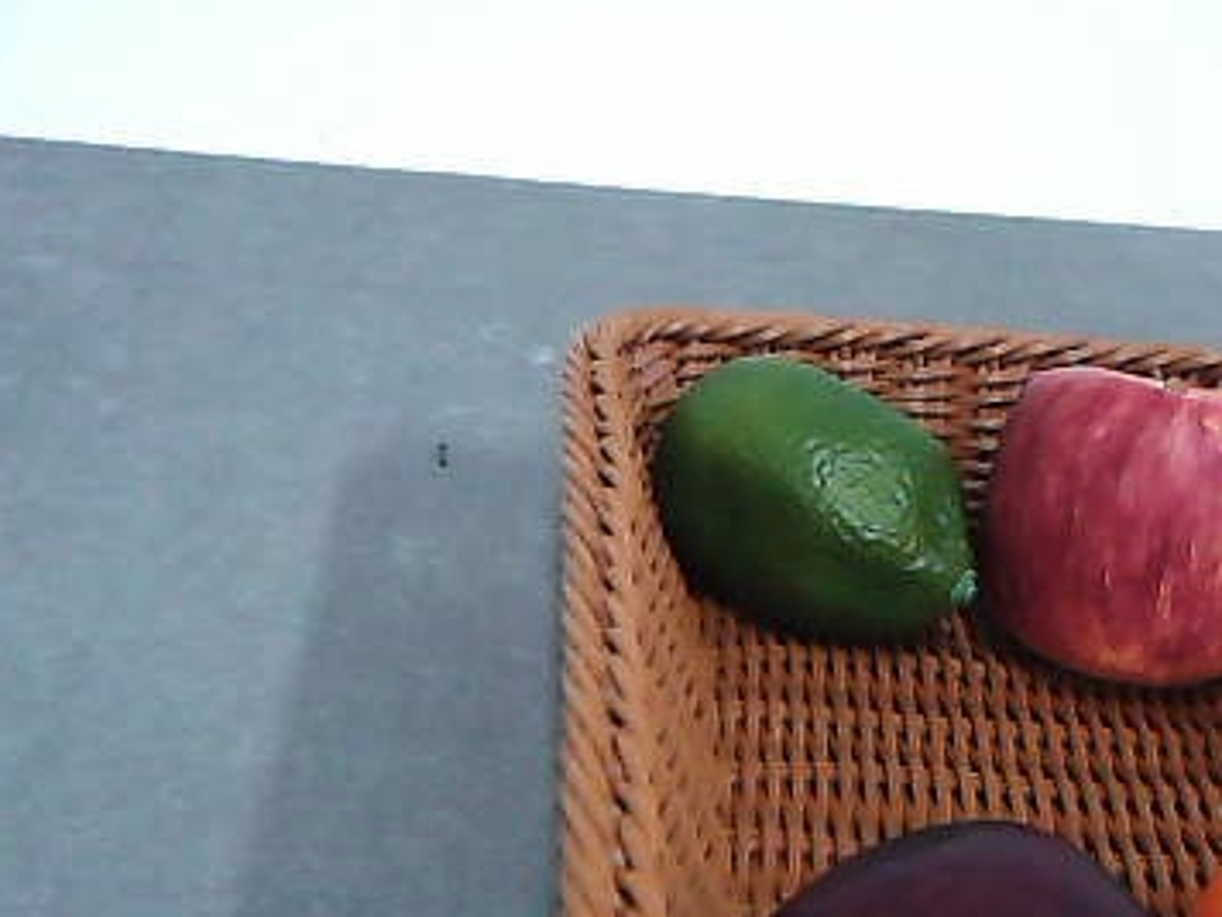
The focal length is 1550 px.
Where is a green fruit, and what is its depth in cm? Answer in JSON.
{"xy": [808, 499], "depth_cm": 34.8}
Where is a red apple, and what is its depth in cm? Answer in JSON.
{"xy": [1151, 506], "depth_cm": 33.0}
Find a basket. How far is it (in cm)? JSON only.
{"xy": [729, 750], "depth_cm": 33.5}
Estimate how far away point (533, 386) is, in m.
0.517
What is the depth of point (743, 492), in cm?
35.6
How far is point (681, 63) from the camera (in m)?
0.683
